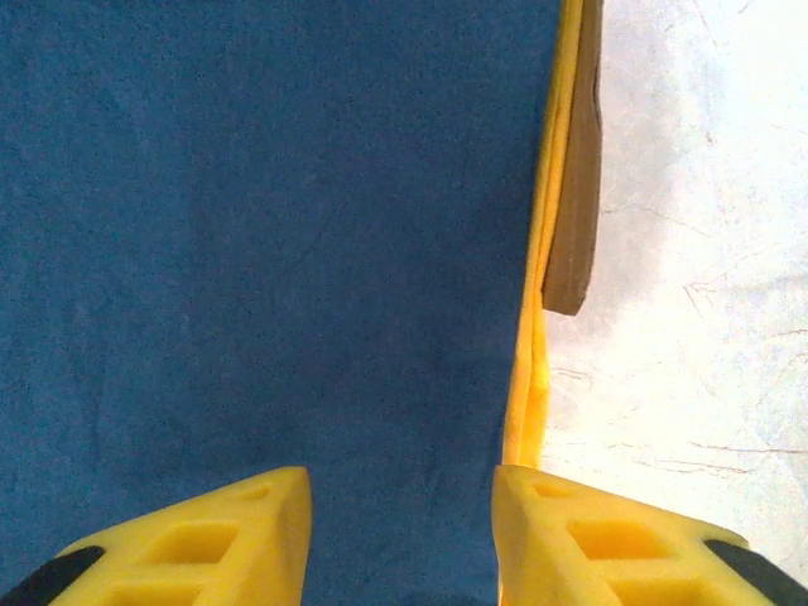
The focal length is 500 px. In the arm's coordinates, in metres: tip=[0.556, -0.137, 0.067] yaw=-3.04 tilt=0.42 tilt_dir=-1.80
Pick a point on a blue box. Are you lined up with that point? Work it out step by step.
Blue box: at (254, 253)
Spot straight below the gripper: (398, 485)
Offset right in the picture ≈ -0.026 m
Offset up in the picture ≈ 0.045 m
Picture right, in the arm's axes = (cos(yaw), sin(yaw)) = (cos(-3.04), sin(-3.04)) = (-0.995, -0.101)
Picture up, in the arm's axes = (-sin(yaw), cos(yaw)) = (0.101, -0.995)
Move = offset right × picture right + offset up × picture up = -0.026 × (-0.995, -0.101) + 0.045 × (0.101, -0.995) = (0.030, -0.042) m
Goal = tip + move = (0.556, -0.137) + (0.030, -0.042) = (0.586, -0.179) m
Length of the move = √(0.030² + (-0.042)²) = 0.052 m
Lined up (within 0.02 m)? 0.052 ≥ 0.02, so no
